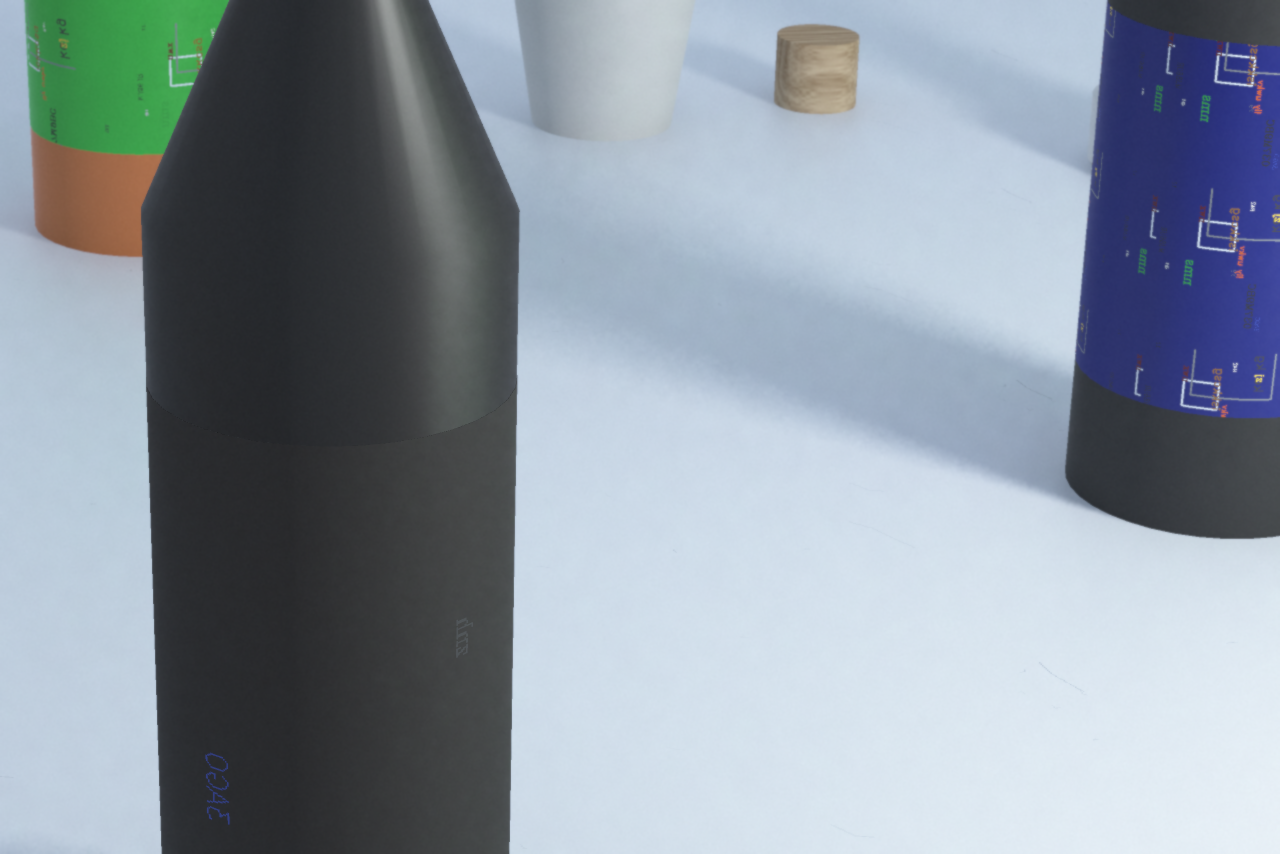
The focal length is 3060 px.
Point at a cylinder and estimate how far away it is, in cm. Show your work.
Position in the image: (816, 69)
Edge pixels: (775, 66), (857, 71)
Size in pixels = √((857 - 775)² + (71 - 66)²) = 82 px
Real size ≈ 3.6 cm
Depth = focal length × real size / size in pixels = 3060 × 3.6 / 82 = 134.3 cm
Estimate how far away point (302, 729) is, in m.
0.619
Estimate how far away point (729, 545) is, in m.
0.921
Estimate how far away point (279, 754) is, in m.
0.622
